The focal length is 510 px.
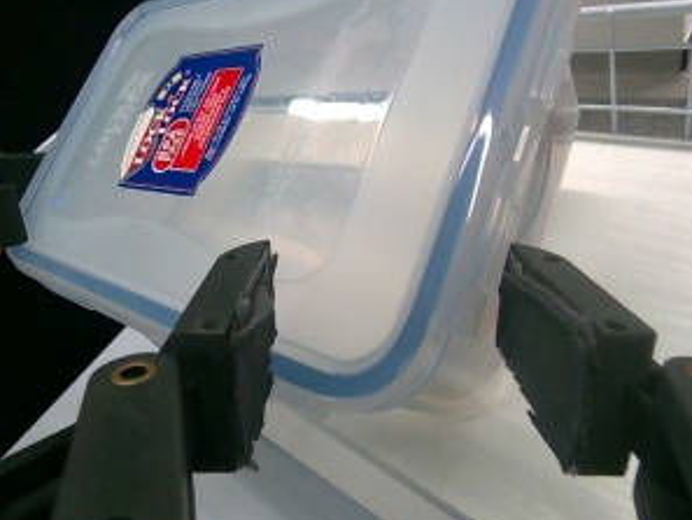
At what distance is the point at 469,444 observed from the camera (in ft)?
1.078

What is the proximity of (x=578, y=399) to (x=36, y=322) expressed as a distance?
1269mm

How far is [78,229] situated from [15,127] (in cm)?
103.6

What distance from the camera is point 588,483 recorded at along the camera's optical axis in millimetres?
288

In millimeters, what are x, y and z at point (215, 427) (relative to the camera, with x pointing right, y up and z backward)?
(-18, -24, -72)

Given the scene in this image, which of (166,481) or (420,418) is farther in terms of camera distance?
(420,418)

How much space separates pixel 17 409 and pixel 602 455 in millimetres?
1379

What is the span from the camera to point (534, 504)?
29.2 cm

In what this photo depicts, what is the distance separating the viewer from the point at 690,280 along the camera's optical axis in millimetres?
357

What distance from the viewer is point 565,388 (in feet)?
0.242

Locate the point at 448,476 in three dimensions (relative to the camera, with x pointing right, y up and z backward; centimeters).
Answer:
(6.5, -13.6, -32.0)

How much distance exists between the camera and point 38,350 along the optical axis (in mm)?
1139

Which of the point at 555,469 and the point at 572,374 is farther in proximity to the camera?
the point at 555,469

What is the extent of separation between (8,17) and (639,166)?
1.137m

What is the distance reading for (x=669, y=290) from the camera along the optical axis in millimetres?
357

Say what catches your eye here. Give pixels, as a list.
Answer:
- container (318, 150)

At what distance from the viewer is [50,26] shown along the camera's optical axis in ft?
3.392

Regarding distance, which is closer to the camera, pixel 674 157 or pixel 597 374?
pixel 597 374
